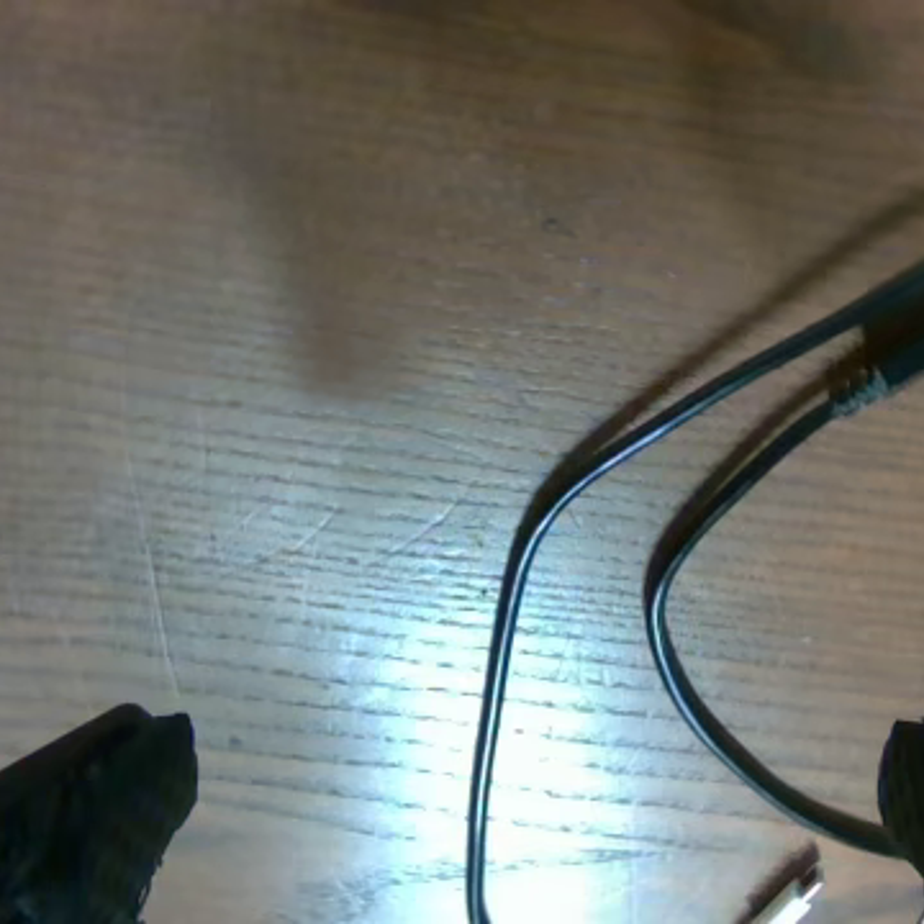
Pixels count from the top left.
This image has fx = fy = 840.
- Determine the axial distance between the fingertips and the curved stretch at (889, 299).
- 0.097m
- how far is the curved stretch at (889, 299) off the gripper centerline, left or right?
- Right 0.071m
